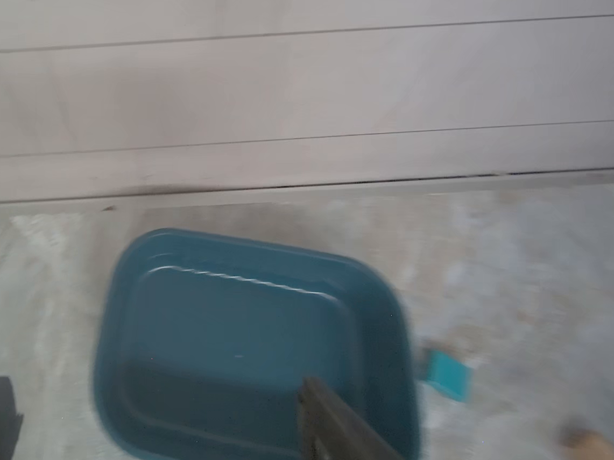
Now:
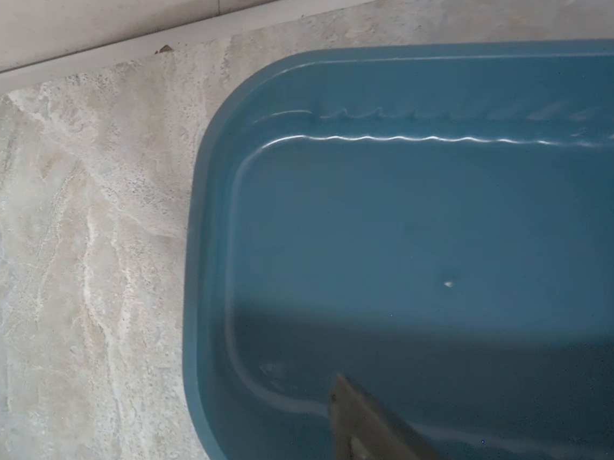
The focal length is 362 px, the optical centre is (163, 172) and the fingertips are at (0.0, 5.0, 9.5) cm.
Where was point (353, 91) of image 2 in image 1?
[196, 249]
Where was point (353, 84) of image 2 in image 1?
[195, 244]
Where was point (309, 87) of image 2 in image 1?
[175, 244]
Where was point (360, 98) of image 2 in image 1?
[200, 252]
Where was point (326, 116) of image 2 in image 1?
[185, 259]
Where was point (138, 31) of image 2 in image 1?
[98, 195]
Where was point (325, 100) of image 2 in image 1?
[184, 251]
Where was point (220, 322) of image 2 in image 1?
[117, 369]
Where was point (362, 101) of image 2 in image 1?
[202, 254]
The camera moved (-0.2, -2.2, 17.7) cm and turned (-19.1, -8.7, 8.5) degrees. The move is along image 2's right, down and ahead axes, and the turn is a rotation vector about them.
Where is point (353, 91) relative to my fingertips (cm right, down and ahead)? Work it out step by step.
Match in image 1: (196, 249)
Lens distortion: small
Without the rotation = (196, 249) rotated by (19.1, 8.7, -8.5) degrees = (254, 118)
Shift in x = 254 - 353 = -99 px
Pixels from centre = 254 - 163 = 91 px
Depth = (focal length * move right - pixels from centre * move ahead) / shift = (362 * (-0.2) - 91 * 17.7) / (-99) = (-72.4 - 1610.7) / (-99) = -1683.1 / (-99) = 17.0 cm
Right of the camera: about 8.9 cm
Down from the camera: about -3.6 cm
Offset = (right, down, depth) - fingertips = (8.9, -3.6, 17.0) - (0.0, 5.0, 9.5) = (8.9, -8.6, 7.5) cm
Would the fingertips close on that exact spot? no
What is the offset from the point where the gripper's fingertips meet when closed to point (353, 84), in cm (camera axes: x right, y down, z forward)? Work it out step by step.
Match in image 1: (195, 244)
Lens distortion: small
Without the rotation = (195, 244) rotated by (19.1, 8.7, -8.5) degrees = (253, 113)
Shift in x = 253 - 353 = -100 px
Pixels from centre = 253 - 163 = 90 px
Depth = (focal length * move right - pixels from centre * move ahead) / shift = (362 * (-0.2) - 90 * 17.7) / (-100) = (-72.4 - 1593) / (-100) = -1665.4 / (-100) = 16.7 cm
Right of the camera: about 8.8 cm
Down from the camera: about -3.8 cm
Offset = (right, down, depth) - fingertips = (8.8, -3.8, 16.7) - (0.0, 5.0, 9.5) = (8.8, -8.8, 7.2) cm
Would the fingertips close on that exact spot? no
